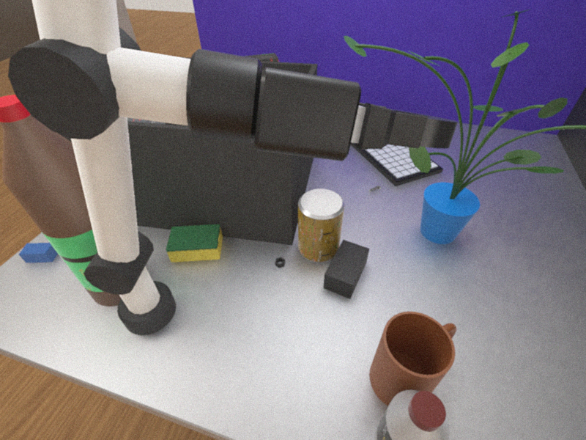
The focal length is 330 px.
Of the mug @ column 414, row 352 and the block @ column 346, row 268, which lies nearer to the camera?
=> the mug
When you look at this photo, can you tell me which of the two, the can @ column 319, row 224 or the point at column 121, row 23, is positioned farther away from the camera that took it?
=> the point at column 121, row 23
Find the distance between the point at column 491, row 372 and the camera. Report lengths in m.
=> 0.435 m
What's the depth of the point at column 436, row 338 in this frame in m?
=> 0.385 m
